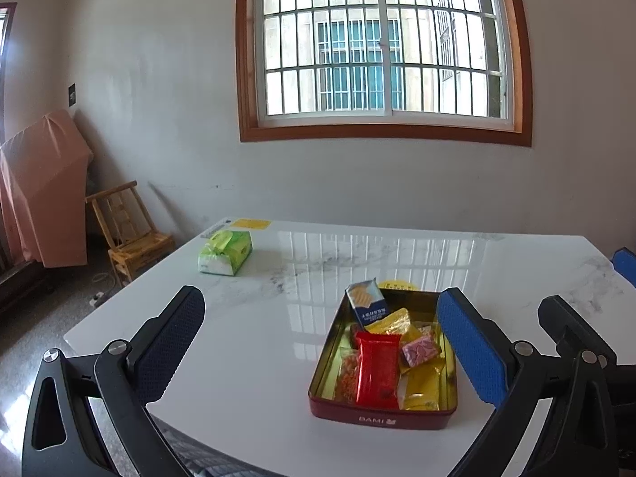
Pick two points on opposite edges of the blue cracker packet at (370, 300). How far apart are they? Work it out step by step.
Actual size ≈ 5.3 cm
Edges: (352, 308), (383, 295)
Size in pixels = √((383 - 352)² + (308 - 295)²) = 34 px
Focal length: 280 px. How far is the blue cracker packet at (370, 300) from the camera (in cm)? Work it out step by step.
Depth = focal length × actual size / size in pixels = 280 × 5.3 / 34 = 43.6 cm
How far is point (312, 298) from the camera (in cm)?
50.9
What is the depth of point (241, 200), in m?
1.50
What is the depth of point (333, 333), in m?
0.38
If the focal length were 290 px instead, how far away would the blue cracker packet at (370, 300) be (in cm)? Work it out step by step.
Depth = focal length × actual size / size in pixels = 290 × 5.3 / 34 = 45.2 cm
